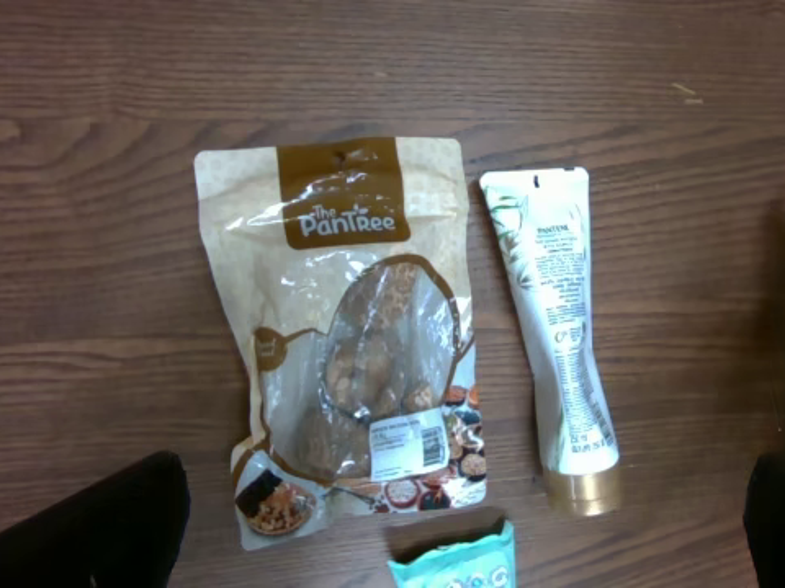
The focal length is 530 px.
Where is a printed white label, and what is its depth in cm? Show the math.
Location: (408, 438)
Endpoints: (371, 453), (445, 437)
Span in pixels = √((445 − 371)² + (453 − 437)²) = 76 px
Actual span ≈ 4.5 cm
Depth = focal length × actual span / span in pixels = 530 × 4.5 / 76 = 31.4 cm
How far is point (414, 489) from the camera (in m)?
0.322
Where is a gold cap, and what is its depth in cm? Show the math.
Location: (581, 495)
Endpoints: (549, 493), (619, 490)
Span in pixels = √((619 − 549)² + (493 − 490)²) = 70 px
Actual span ≈ 4.2 cm
Depth = focal length × actual span / span in pixels = 530 × 4.2 / 70 = 31.8 cm
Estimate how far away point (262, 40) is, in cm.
31.2
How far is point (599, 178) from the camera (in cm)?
35.9
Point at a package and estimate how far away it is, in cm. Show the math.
Location: (334, 219)
Endpoints: (328, 146), (360, 514)
Span in pixels = √((360 − 328)² + (514 − 146)²) = 369 px
Actual span ≈ 21.5 cm
Depth = focal length × actual span / span in pixels = 530 × 21.5 / 369 = 30.9 cm
